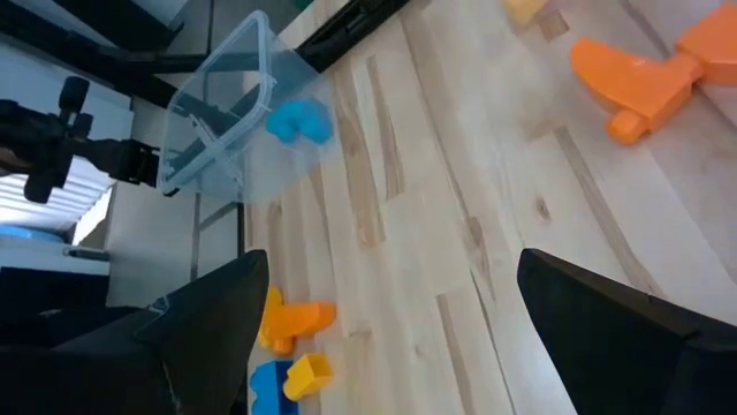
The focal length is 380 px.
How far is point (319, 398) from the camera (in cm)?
44.0
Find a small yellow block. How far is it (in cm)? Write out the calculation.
Pixel: (311, 372)
Endpoints: (285, 394), (326, 360)
Size in the image = √((326 − 285)² + (394 − 360)²) = 53 px
Physical size ≈ 6.1 cm
Distance = focal length × physical size / size in the image = 380 × 6.1 / 53 = 43.7 cm
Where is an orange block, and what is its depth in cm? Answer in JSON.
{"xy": [293, 321], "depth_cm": 46.5}
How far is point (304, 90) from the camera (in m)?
0.540
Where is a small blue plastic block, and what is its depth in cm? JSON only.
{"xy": [259, 380], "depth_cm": 47.0}
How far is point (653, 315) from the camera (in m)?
0.067
